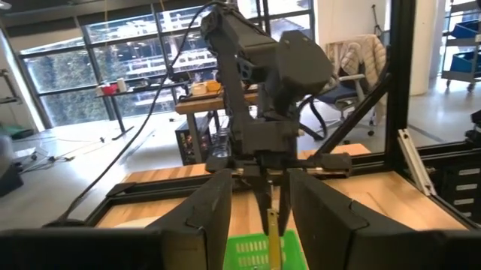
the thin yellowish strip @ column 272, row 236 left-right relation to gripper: Right.
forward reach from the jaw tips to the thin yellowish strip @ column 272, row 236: 135 millimeters.
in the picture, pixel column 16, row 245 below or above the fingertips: Below.
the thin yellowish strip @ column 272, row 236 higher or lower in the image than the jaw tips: Lower.
